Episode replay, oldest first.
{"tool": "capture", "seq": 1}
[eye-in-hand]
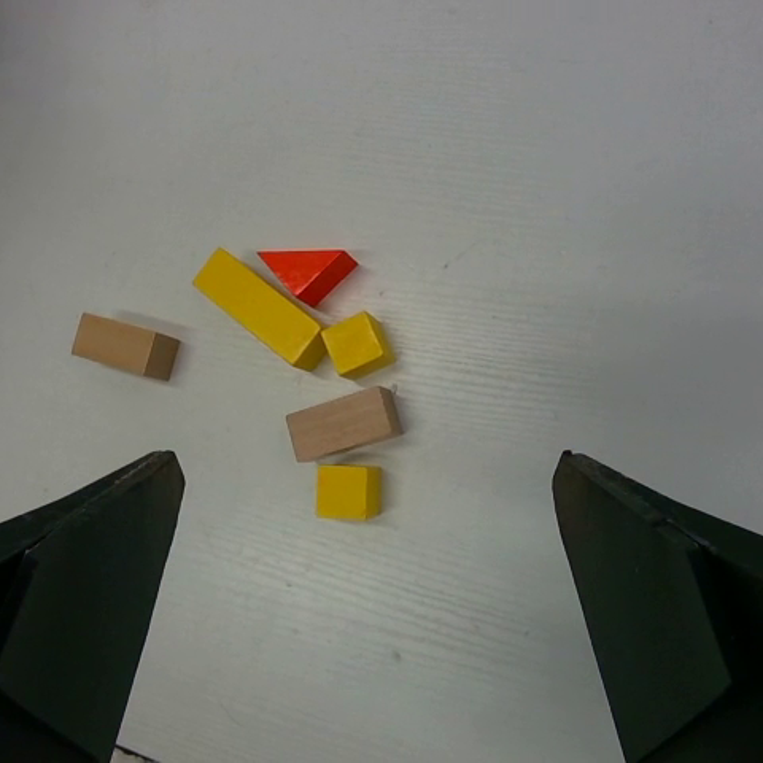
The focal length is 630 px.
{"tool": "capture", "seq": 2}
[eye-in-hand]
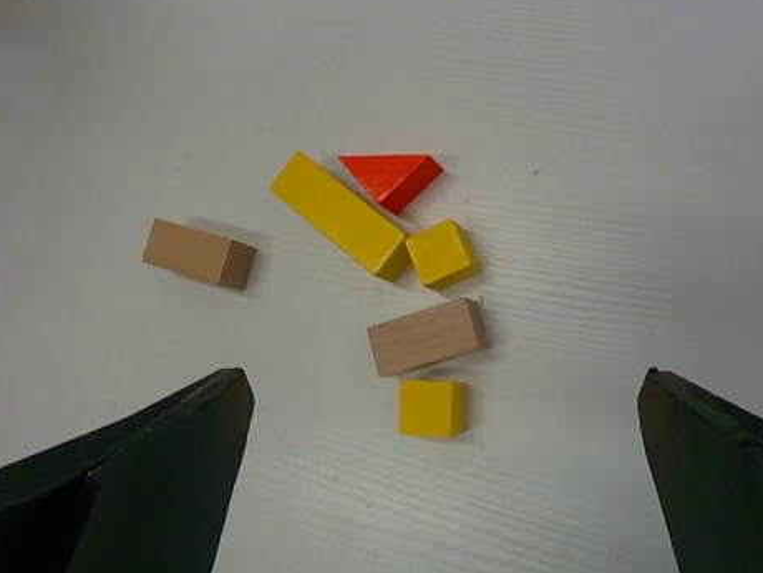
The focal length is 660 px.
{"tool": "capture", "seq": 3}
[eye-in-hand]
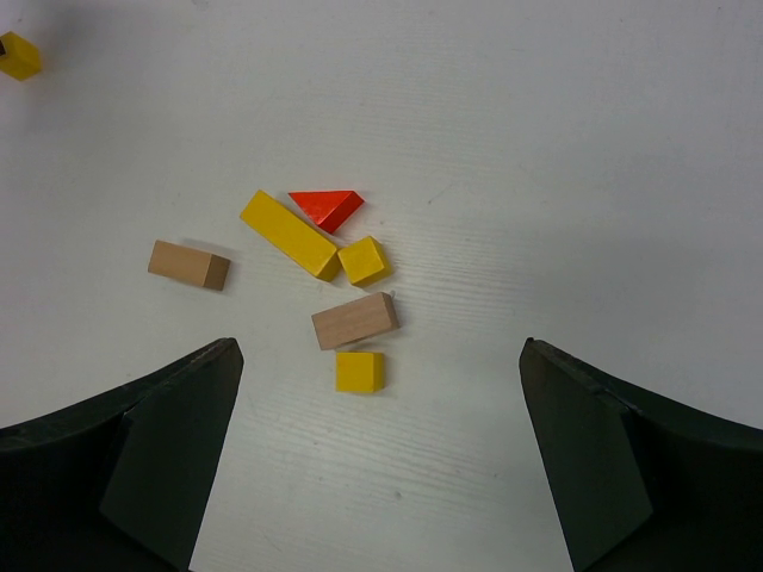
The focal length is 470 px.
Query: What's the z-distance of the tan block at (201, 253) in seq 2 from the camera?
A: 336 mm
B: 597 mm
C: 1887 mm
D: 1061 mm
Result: A
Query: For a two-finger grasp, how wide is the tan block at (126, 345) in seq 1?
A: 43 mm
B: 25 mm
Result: B
